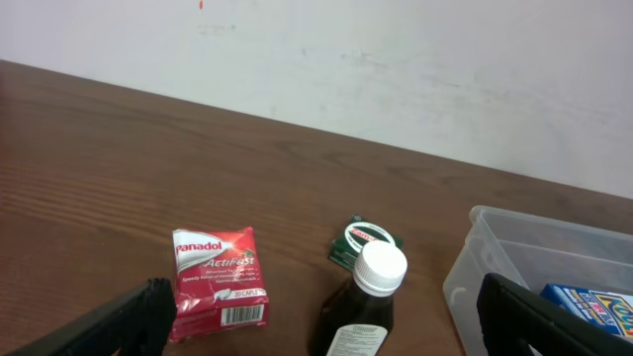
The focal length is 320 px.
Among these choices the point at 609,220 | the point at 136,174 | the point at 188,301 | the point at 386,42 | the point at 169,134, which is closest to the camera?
the point at 188,301

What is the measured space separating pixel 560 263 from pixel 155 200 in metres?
0.43

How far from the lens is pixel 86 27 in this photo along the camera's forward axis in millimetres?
528

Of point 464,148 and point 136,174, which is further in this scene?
point 464,148

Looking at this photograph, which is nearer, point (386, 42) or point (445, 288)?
point (445, 288)

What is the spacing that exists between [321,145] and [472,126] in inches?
11.47

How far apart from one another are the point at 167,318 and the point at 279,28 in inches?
20.39

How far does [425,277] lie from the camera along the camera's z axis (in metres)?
0.35

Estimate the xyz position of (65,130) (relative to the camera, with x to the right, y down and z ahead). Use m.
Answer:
(-0.342, -0.066, 0.428)

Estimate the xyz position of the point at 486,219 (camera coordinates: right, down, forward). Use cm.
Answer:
(15.1, 3.6, 29.0)

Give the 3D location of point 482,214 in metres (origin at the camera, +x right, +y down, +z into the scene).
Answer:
(0.145, 0.031, 0.286)

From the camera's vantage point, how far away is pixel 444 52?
53.8 cm

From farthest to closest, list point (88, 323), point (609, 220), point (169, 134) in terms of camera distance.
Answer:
point (609, 220)
point (169, 134)
point (88, 323)

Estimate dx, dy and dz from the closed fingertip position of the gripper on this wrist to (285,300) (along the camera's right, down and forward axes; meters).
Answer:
(-0.030, 0.075, 0.193)

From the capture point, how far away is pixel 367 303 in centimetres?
20.1

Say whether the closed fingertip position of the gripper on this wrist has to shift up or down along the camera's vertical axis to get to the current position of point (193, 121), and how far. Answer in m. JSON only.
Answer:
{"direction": "up", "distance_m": 0.129}

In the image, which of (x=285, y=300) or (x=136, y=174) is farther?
(x=136, y=174)

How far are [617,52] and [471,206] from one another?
1.195ft

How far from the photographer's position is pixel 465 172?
0.61m

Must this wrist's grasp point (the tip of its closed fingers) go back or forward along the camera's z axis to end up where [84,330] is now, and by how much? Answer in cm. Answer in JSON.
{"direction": "back", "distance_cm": 3.3}

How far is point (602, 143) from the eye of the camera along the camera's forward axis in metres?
0.62

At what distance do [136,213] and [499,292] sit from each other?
0.34 meters

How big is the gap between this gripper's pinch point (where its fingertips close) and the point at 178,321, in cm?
17.7

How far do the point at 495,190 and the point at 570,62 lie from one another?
248mm

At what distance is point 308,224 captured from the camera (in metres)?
0.38

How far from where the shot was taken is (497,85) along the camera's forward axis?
56.4cm

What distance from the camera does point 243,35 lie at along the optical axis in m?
0.53
